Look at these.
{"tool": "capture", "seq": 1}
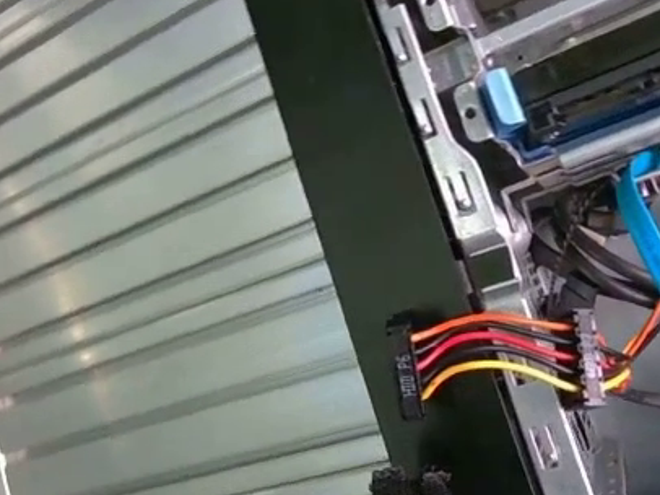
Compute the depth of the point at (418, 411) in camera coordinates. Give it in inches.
6.3in
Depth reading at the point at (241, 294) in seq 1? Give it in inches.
15.2in
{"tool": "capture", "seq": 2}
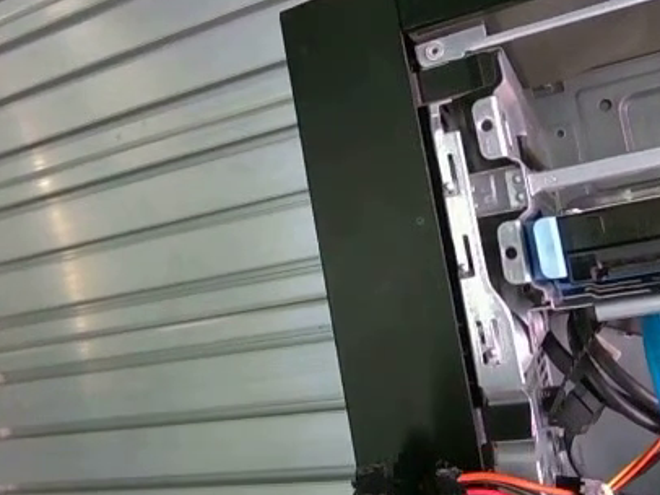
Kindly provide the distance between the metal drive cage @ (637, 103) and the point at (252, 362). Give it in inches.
9.8in
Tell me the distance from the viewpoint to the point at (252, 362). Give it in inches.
15.0in
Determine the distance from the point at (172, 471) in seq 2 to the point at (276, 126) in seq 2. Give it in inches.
8.7in
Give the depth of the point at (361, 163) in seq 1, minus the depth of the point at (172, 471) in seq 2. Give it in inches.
-8.9in
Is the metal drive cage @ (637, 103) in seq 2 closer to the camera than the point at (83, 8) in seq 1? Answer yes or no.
Yes
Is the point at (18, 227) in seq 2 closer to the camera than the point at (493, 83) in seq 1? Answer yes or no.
No
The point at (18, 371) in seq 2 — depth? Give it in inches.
17.8in
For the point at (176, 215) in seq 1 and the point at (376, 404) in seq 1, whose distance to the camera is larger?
The point at (176, 215) in seq 1
